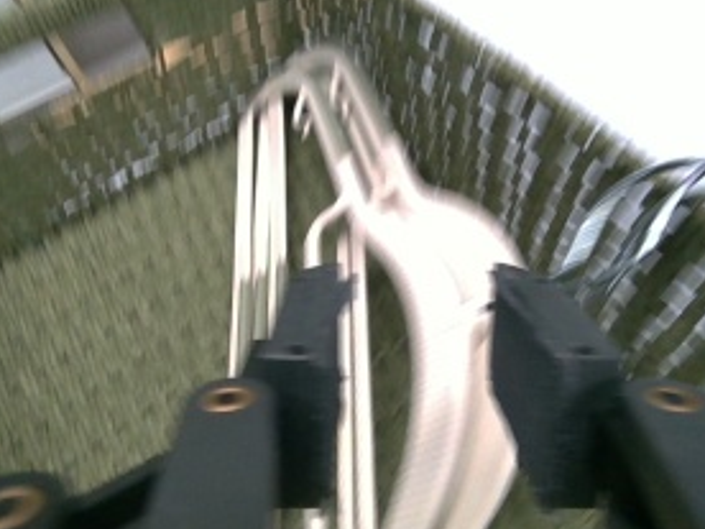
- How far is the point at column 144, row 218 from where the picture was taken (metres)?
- Relative to the camera, the point at column 144, row 218 sits at a depth of 0.321 metres.
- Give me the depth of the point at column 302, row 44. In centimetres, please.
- Measured from the camera, the point at column 302, row 44 is 33.3 centimetres away.
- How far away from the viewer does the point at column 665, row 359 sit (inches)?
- The depth of the point at column 665, row 359 is 7.7 inches.
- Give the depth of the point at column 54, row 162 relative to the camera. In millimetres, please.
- Along the camera's viewing axis, the point at column 54, row 162 is 300 millimetres out.
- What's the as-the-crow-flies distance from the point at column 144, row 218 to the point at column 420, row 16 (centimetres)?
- From the point at column 144, row 218 to the point at column 420, row 16 it is 19.4 centimetres.
